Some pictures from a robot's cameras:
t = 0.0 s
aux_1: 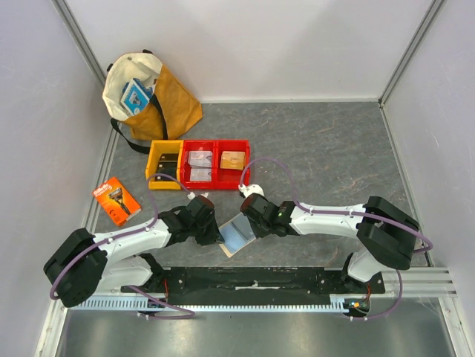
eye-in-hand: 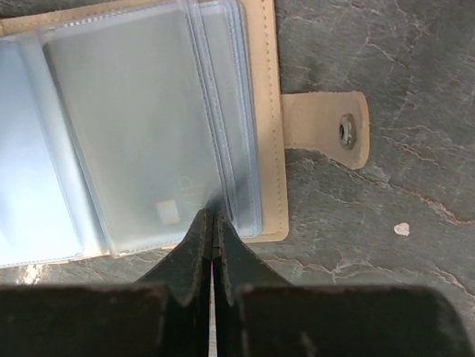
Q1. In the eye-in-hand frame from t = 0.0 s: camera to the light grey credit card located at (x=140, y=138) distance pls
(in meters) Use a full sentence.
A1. Judging by eye, the light grey credit card located at (x=140, y=138) is 0.143 meters from the camera.

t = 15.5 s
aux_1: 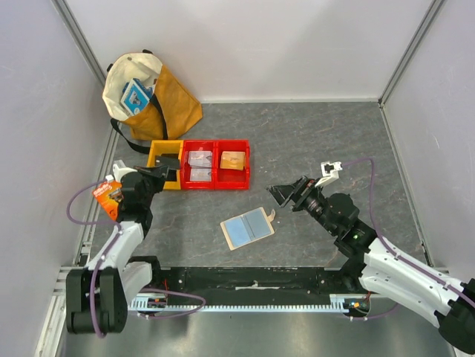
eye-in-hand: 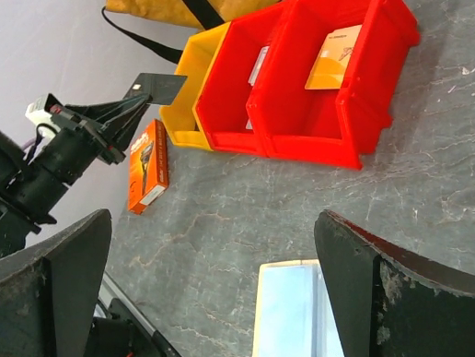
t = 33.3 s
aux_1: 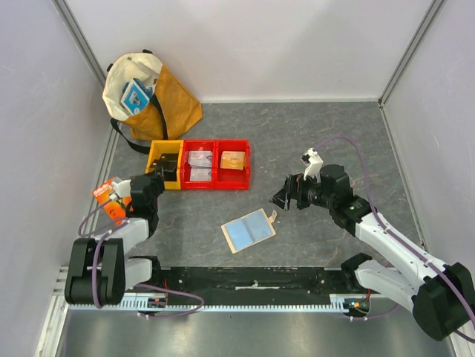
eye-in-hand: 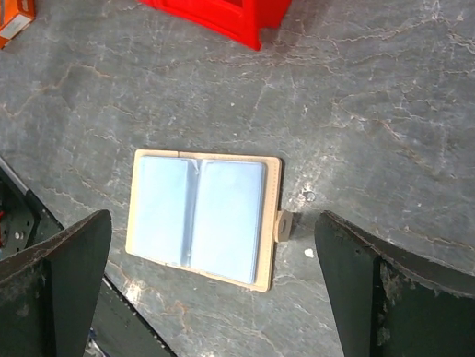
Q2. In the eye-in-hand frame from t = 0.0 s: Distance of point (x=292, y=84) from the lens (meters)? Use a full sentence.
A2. The camera is separated from point (x=292, y=84) by 0.140 meters.

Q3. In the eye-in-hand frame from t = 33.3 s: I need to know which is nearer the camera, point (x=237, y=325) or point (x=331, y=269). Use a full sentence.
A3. Checking point (x=237, y=325) against point (x=331, y=269), the one with less depth is point (x=331, y=269).

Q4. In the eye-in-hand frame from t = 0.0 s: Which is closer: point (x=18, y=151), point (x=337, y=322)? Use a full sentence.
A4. From the camera's viewpoint, the closer of point (x=18, y=151) and point (x=337, y=322) is point (x=337, y=322).

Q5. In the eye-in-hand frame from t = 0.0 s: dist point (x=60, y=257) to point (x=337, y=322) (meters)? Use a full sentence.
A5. The distance from point (x=60, y=257) to point (x=337, y=322) is 0.163 meters.

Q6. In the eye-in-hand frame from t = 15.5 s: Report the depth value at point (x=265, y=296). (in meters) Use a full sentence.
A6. The picture puts point (x=265, y=296) at a depth of 0.379 meters.

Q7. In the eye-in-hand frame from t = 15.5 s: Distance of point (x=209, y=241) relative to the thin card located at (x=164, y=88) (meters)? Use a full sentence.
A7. The thin card located at (x=164, y=88) and point (x=209, y=241) sit about 0.214 meters from each other.

